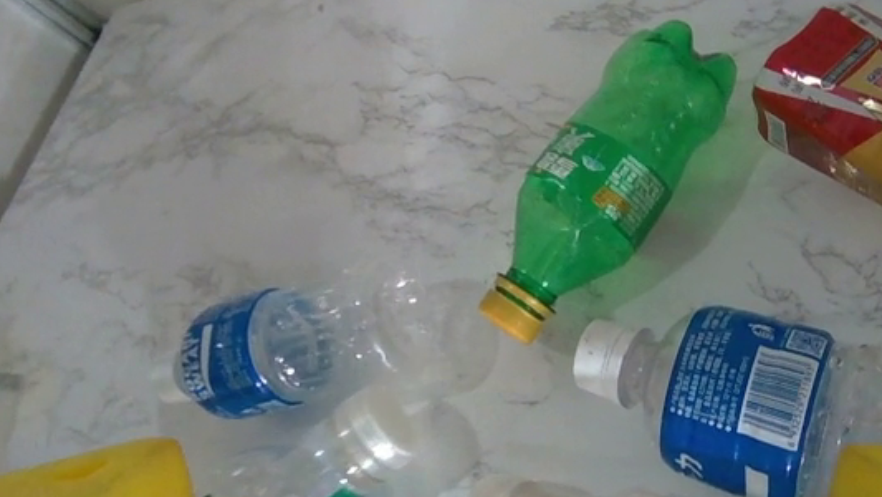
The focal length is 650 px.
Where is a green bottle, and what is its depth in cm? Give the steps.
Position in the image: (596, 191)
Edge pixels: (499, 325), (695, 54)
Size in pixels = sqrt((695 - 499)^2 + (325 - 54)^2) = 334 px
Physical size ≈ 15.0 cm
Distance = focal length * physical size / size in pixels = 650 * 15.0 / 334 = 29.2 cm
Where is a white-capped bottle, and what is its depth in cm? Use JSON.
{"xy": [750, 398], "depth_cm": 20.7}
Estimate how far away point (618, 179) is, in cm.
27.8
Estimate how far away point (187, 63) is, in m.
0.596
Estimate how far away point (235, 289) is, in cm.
42.8
